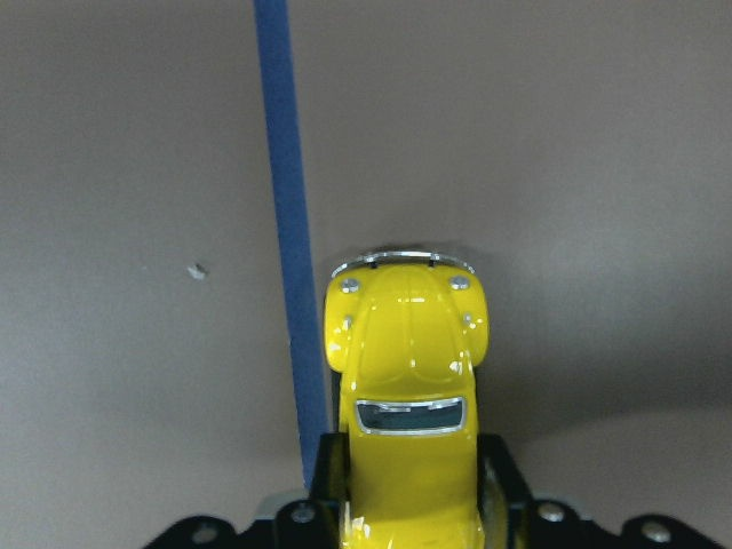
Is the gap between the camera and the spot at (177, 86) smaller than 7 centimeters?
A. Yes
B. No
B
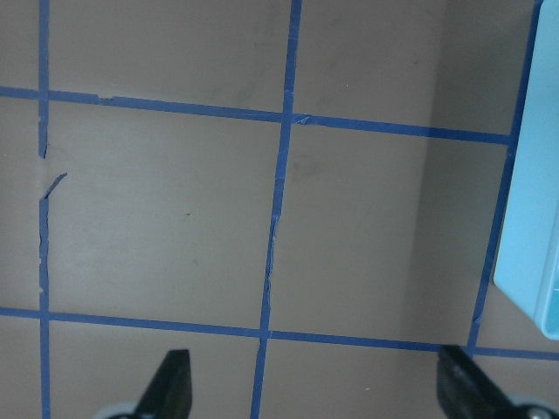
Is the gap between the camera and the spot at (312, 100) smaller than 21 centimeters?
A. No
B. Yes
A
